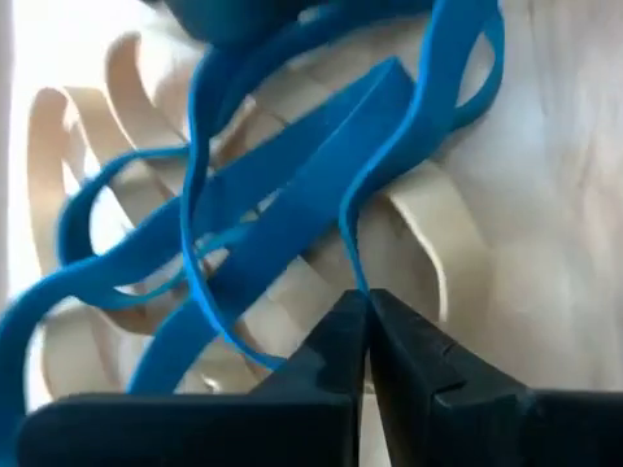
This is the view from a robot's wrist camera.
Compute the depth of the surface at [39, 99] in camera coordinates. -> About 6.3 in.
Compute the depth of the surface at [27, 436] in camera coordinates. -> About 1.4 in.
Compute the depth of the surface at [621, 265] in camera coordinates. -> About 3.9 in.
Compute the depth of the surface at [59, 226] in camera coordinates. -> About 5.4 in.
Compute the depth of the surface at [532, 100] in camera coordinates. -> About 4.3 in.
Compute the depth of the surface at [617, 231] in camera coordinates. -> About 3.9 in.
